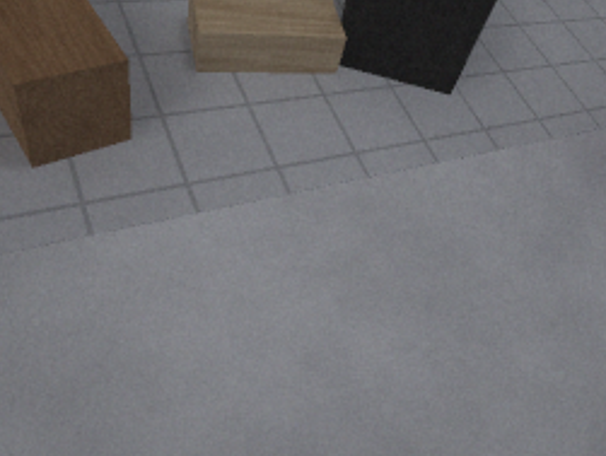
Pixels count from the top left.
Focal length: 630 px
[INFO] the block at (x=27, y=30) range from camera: 21.6 centimetres
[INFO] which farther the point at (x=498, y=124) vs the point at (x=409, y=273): the point at (x=498, y=124)
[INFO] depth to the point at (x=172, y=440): 19.1 centimetres
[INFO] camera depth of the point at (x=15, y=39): 21.3 centimetres
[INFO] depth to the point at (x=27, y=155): 23.2 centimetres
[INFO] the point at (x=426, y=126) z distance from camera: 28.2 centimetres
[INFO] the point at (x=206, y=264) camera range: 22.5 centimetres
